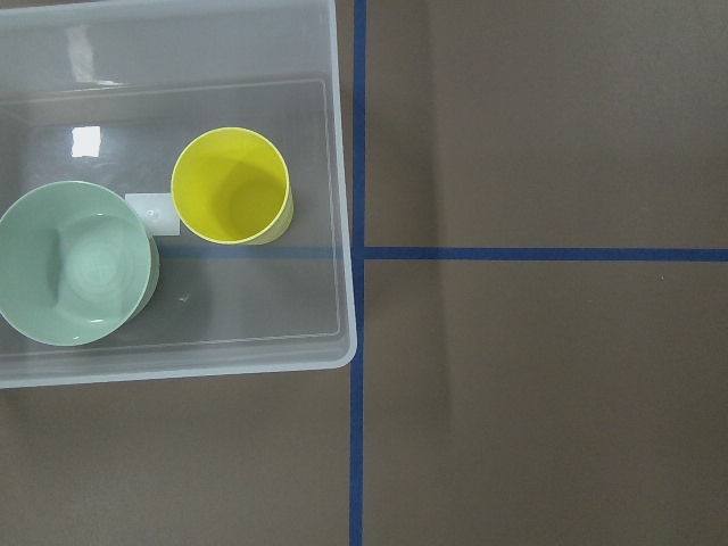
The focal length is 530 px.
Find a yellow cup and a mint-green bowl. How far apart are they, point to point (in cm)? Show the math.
Yellow cup: pixel (231, 184), depth ≈ 41.7 cm
Mint-green bowl: pixel (80, 258), depth ≈ 42.6 cm
Offset in the image plane ≈ 13.7 cm
Depth offset = 42.6 - 41.7 = 0.9 cm
Distance = √(offset in the image plane² + depth offset²) = √(13.7² + 0.9²) = 13.7 cm
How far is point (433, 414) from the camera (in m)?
0.413
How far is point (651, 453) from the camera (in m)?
0.408
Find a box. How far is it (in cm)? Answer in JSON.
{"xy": [157, 73], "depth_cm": 42.8}
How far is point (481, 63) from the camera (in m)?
0.433
